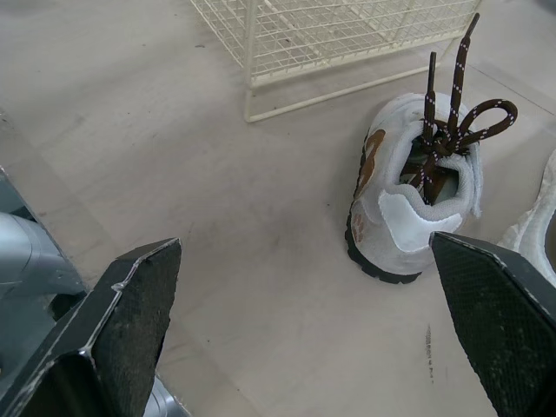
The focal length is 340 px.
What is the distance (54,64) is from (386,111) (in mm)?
255

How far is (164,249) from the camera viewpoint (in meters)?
0.089

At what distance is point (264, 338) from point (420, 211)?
0.102m

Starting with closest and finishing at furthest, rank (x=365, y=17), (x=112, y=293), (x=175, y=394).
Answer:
(x=112, y=293) < (x=175, y=394) < (x=365, y=17)

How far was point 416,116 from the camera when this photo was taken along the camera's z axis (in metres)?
0.222

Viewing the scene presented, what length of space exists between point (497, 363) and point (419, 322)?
0.120 meters

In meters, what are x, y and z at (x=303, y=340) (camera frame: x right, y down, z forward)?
(0.013, 0.066, 0.173)

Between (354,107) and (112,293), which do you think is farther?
(354,107)

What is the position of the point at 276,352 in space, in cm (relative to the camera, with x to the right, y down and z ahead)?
(-0.1, 7.1, 16.9)

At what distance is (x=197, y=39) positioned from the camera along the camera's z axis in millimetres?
290

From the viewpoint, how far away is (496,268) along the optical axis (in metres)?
0.072

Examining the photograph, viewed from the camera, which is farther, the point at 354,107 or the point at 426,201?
the point at 354,107

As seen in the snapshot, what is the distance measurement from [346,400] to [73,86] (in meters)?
0.272

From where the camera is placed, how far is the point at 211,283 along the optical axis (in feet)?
0.601

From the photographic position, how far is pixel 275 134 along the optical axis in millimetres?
244

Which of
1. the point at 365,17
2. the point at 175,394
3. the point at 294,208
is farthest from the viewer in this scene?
the point at 365,17

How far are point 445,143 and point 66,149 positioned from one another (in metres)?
0.230

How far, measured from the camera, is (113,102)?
0.243 m

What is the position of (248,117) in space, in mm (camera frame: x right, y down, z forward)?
(-22, -68, 248)

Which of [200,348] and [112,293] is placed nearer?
[112,293]

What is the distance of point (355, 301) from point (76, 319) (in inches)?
5.97

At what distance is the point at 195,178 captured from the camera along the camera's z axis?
217 millimetres

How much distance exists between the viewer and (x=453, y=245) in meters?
0.090
